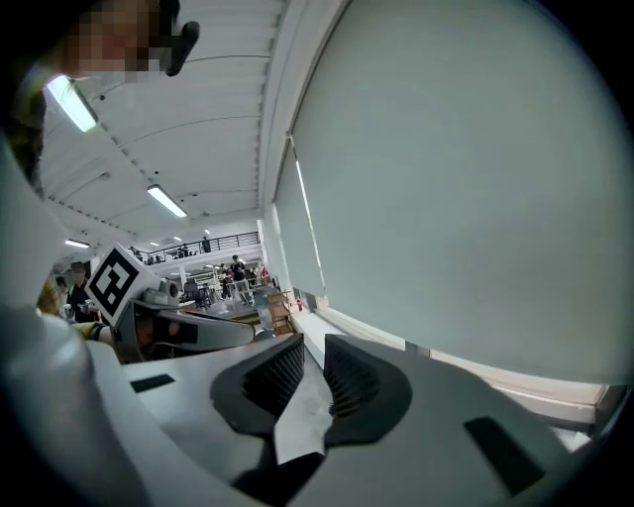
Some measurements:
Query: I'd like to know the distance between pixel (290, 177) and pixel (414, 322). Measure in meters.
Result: 1.92 meters
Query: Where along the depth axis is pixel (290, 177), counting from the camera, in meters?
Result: 1.76 meters
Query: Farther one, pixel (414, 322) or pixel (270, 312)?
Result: Pixel (270, 312)
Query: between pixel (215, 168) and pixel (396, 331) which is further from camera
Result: Pixel (215, 168)
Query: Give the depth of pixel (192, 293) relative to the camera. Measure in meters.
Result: 4.16 meters
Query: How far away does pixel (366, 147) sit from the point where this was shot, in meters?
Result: 0.61 meters
